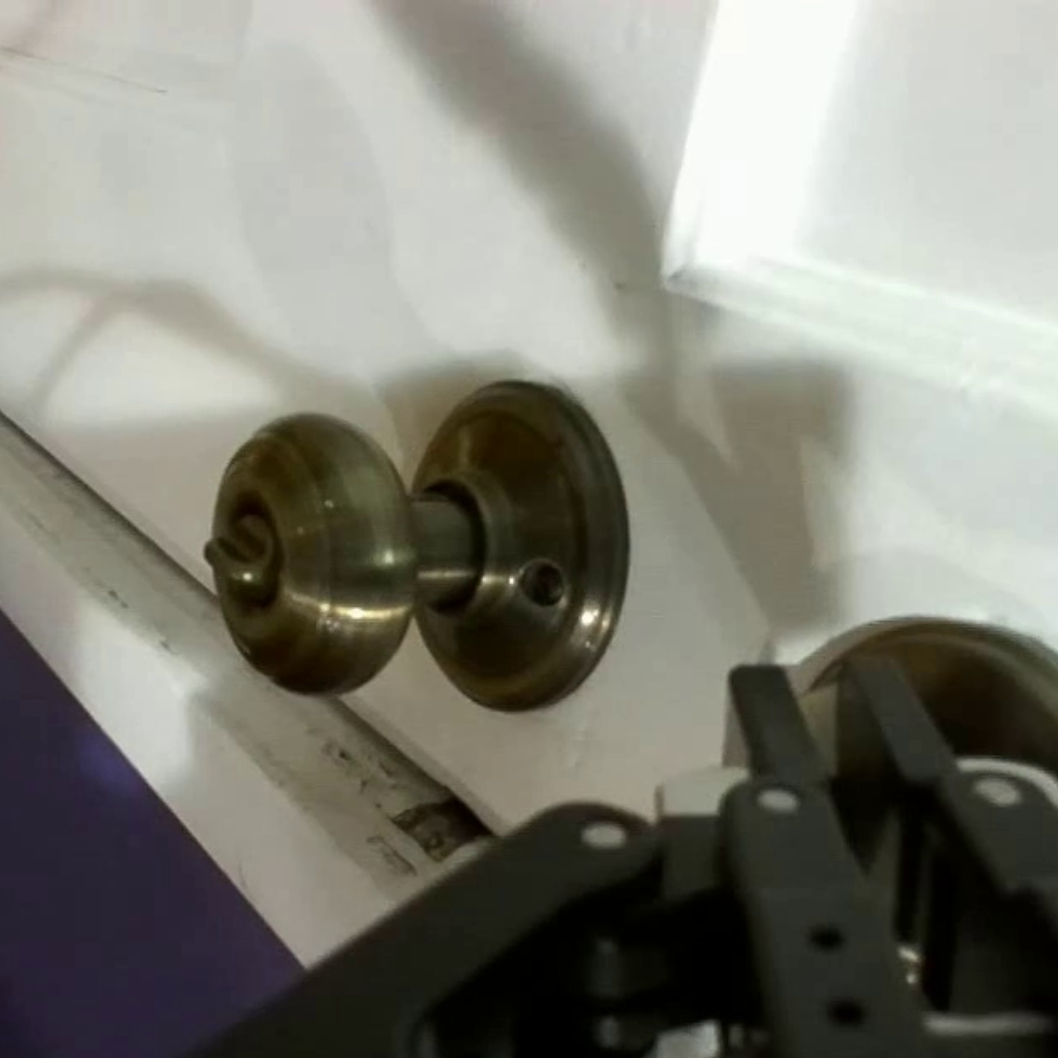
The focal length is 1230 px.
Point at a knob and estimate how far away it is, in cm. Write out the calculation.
Location: (485, 557)
Opposite edges: (207, 545), (626, 545)
Size in the image = 626 - 207 = 419 px
Real size: about 7.6 cm
Depth = focal length * real size / size in the image = 1230 * 7.6 / 419 = 22.3 cm
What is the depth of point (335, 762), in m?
0.302
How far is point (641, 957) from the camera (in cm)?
12.1
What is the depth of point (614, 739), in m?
0.240
